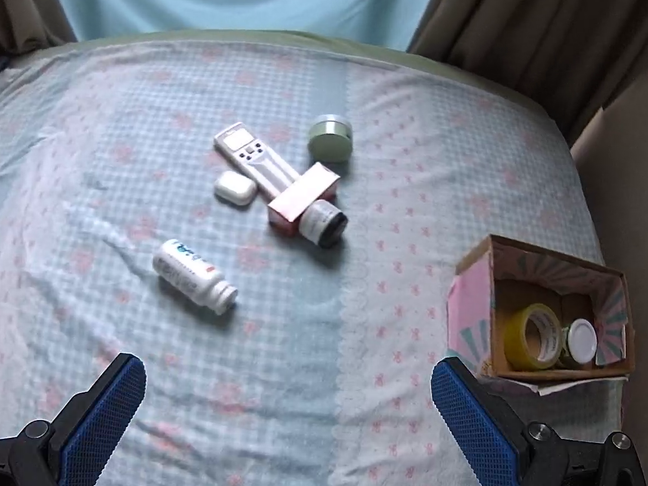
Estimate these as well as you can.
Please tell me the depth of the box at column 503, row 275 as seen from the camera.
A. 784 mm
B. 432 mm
B. 432 mm

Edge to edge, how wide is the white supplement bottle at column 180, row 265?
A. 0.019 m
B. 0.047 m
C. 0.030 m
B. 0.047 m

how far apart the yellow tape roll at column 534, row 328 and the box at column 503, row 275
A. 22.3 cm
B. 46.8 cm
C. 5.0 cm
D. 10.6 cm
D. 10.6 cm

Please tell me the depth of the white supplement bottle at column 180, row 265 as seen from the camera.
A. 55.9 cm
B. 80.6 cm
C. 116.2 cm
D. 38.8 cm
D. 38.8 cm

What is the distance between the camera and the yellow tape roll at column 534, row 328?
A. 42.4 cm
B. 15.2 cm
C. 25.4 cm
A. 42.4 cm

